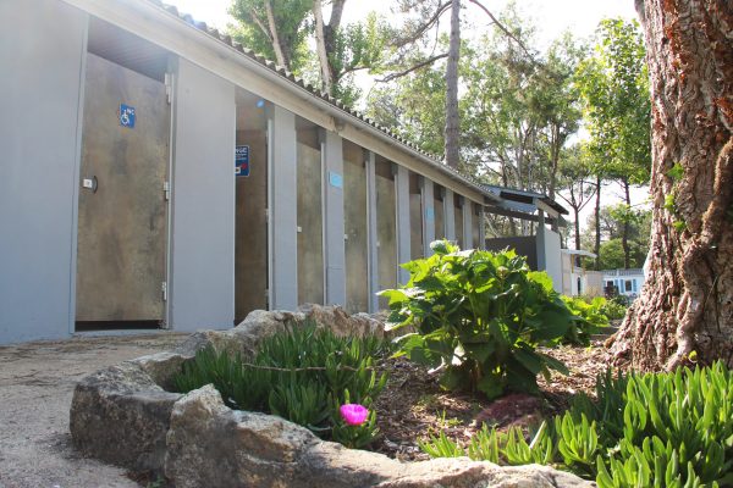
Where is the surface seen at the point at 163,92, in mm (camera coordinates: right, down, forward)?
(-2288, -1711, 6875)

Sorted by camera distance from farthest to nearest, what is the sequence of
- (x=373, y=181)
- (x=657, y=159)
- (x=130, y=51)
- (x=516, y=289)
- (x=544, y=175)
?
(x=544, y=175), (x=373, y=181), (x=130, y=51), (x=657, y=159), (x=516, y=289)

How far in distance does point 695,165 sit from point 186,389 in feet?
9.15

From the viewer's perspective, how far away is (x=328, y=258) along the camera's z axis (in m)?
9.33

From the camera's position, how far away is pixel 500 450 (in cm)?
202

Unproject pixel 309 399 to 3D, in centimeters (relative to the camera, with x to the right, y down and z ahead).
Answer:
(-22, 61, 241)

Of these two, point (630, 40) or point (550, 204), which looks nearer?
point (630, 40)

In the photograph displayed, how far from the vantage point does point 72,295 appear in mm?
5492

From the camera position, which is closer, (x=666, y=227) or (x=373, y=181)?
(x=666, y=227)

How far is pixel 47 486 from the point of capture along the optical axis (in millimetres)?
2197

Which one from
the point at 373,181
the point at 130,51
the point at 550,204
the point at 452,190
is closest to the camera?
the point at 130,51

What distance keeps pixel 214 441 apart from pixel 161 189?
16.8 feet

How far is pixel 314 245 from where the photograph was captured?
30.2 ft

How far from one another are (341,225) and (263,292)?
2.01 m

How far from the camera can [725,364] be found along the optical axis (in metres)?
2.69

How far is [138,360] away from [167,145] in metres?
4.40

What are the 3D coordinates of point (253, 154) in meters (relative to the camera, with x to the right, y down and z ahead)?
(-1.62, -1.29, 8.78)

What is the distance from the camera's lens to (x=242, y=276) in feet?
28.4

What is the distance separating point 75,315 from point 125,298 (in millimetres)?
717

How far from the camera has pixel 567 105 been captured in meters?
27.2

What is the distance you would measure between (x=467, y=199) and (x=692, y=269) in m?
13.2

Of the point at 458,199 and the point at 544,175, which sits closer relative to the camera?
the point at 458,199

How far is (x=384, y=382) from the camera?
2.71 metres
